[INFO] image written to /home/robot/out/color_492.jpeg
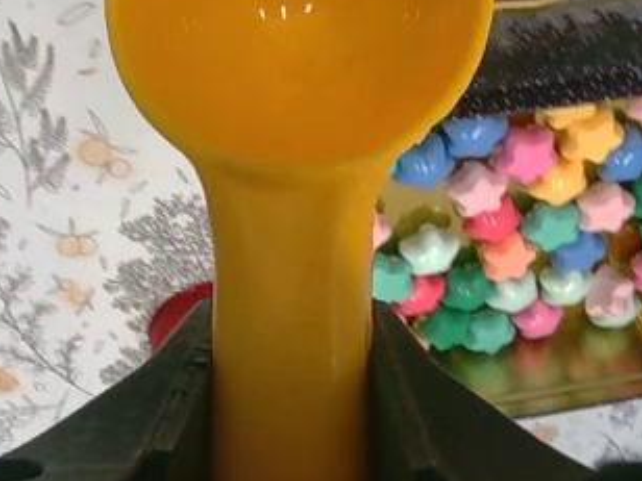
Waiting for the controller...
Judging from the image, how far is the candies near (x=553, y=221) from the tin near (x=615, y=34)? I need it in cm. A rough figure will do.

9 cm

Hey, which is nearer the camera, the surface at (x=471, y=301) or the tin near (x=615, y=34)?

The closer one is the tin near (x=615, y=34).

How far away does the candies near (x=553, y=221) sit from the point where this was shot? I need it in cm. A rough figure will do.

33 cm, roughly.

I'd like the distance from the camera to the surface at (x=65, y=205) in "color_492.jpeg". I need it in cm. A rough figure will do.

Approximately 31 cm.

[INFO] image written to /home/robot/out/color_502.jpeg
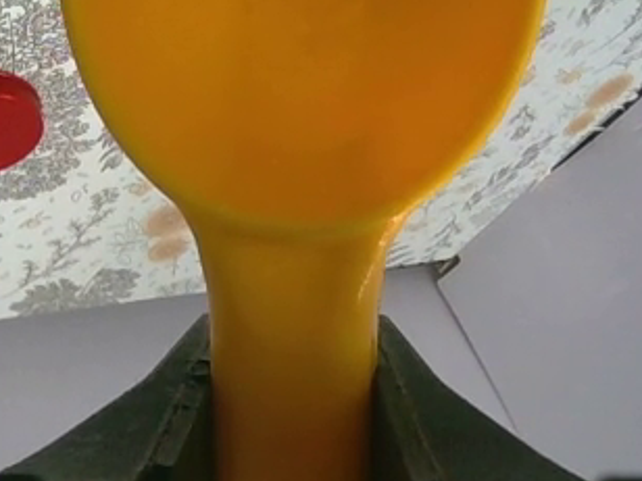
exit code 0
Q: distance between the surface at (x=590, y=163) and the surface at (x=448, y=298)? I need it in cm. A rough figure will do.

Estimated: 22 cm.

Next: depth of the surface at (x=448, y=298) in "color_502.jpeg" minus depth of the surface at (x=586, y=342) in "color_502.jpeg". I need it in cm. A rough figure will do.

12 cm behind.

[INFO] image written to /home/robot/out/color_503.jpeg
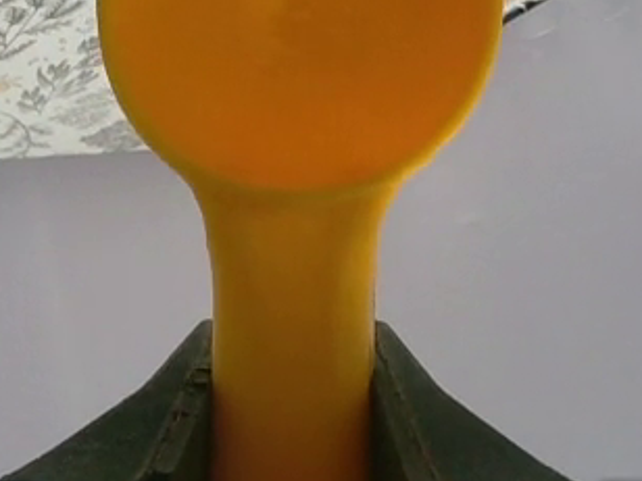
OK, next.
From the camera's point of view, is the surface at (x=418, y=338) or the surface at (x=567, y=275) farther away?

I'd go with the surface at (x=418, y=338).

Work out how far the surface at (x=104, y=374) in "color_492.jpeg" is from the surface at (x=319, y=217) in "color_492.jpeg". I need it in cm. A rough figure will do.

Roughly 30 cm in a straight line.

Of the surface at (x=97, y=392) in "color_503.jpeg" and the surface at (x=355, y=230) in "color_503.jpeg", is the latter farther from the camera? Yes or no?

No.

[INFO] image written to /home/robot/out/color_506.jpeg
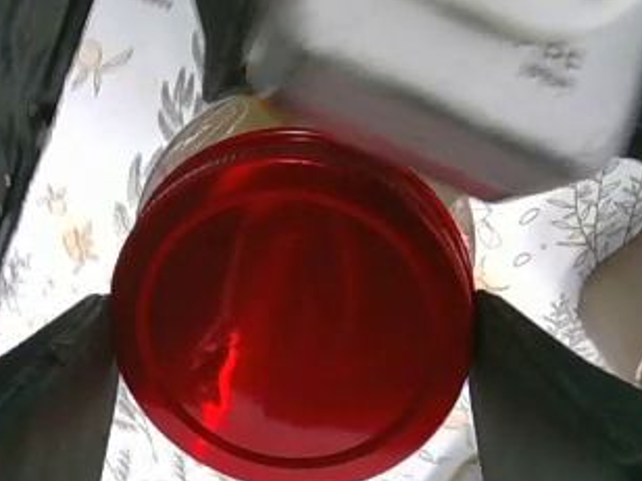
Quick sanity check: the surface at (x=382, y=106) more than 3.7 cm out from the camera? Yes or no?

Yes.

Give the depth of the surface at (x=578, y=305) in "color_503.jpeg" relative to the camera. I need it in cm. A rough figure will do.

56 cm.

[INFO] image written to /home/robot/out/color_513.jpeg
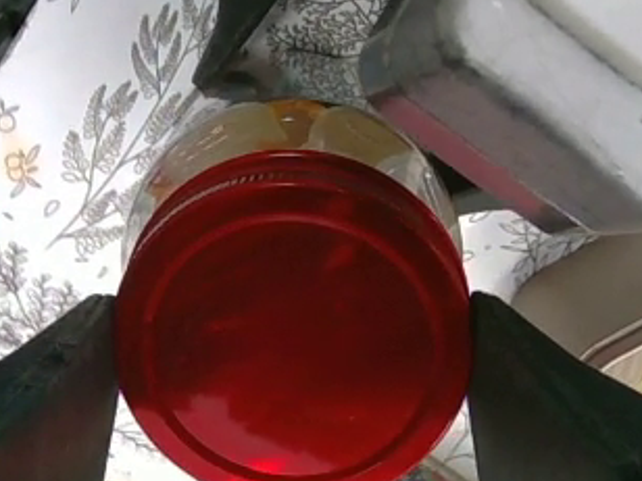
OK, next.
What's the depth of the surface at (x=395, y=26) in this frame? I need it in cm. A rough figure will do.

About 10 cm.

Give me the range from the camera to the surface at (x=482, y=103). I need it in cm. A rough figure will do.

9 cm.

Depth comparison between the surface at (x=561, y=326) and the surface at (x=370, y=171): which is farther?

The surface at (x=561, y=326) is the more distant one.

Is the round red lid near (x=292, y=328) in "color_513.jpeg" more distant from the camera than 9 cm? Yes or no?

Yes.

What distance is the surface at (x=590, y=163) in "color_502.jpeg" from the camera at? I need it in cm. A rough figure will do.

I'd estimate 75 cm.

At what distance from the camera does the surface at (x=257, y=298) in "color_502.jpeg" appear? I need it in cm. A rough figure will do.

Roughly 10 cm.

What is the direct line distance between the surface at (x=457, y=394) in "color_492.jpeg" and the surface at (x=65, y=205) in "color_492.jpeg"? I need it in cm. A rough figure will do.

Looks like 24 cm.

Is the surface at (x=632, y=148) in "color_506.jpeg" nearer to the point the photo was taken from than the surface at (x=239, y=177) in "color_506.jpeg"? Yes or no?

Yes.

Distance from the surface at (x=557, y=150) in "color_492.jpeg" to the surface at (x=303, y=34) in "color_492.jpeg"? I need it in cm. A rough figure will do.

It comes to 23 cm.

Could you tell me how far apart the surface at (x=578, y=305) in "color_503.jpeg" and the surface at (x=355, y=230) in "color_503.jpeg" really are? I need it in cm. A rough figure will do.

Roughly 49 cm in a straight line.

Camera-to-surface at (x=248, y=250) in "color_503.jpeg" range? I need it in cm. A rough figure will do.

The camera is 10 cm from the surface at (x=248, y=250) in "color_503.jpeg".

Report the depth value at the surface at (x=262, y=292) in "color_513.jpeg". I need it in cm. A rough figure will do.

It's about 13 cm away.

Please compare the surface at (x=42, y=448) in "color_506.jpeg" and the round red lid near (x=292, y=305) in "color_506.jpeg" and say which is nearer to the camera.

It looks like the surface at (x=42, y=448) in "color_506.jpeg" is nearer.

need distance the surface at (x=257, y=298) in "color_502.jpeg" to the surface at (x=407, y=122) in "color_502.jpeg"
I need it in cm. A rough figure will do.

It's about 3 cm.

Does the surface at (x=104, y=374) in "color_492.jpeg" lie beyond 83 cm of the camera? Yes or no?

No.

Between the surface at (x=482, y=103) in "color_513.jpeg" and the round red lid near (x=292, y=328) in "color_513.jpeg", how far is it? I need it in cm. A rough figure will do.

Looks like 6 cm.

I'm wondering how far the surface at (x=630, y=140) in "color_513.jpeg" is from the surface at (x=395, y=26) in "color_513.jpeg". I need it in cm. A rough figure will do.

That's roughly 3 cm.

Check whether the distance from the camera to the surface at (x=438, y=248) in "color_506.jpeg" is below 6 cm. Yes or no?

No.

